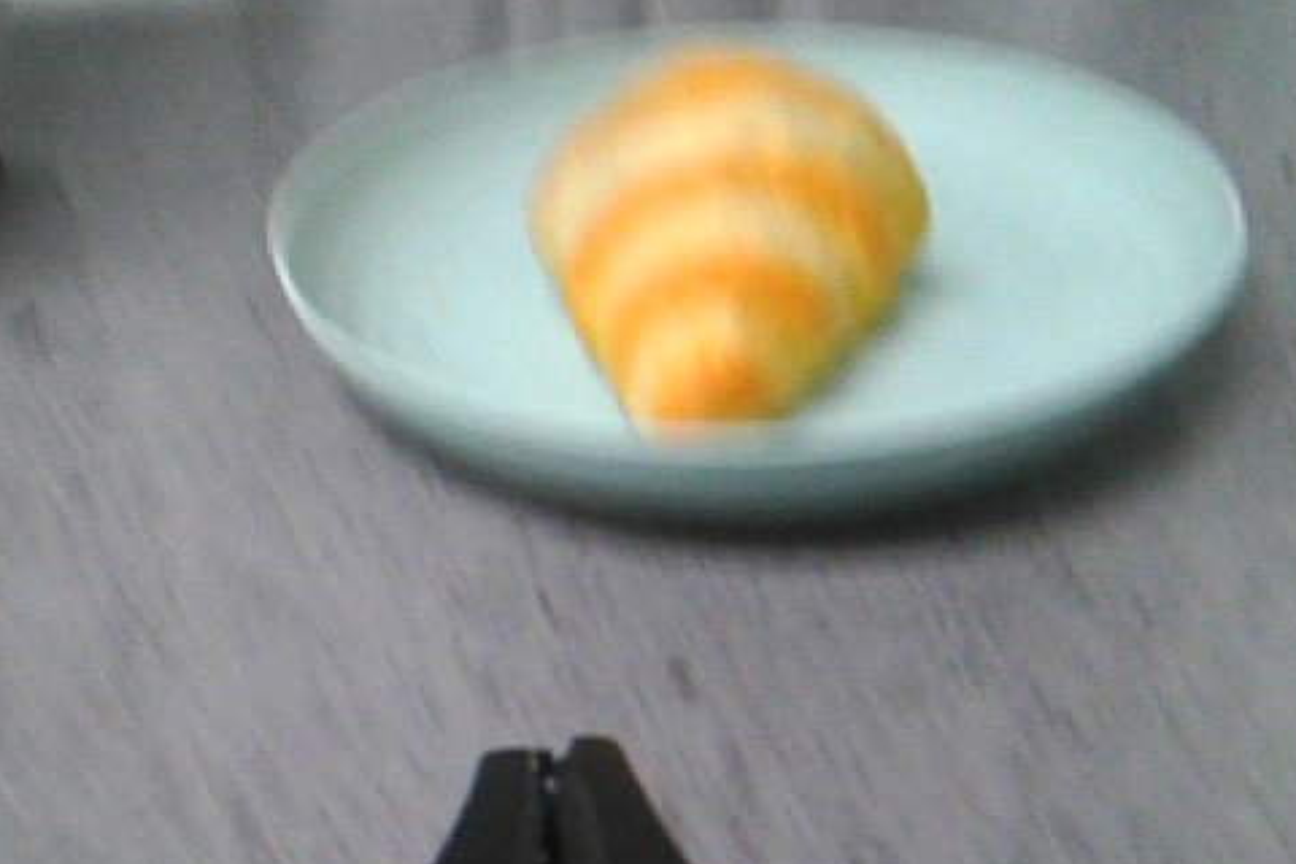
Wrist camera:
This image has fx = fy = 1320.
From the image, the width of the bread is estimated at 77 millimeters.
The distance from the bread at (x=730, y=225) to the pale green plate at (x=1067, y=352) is 76 millimeters.
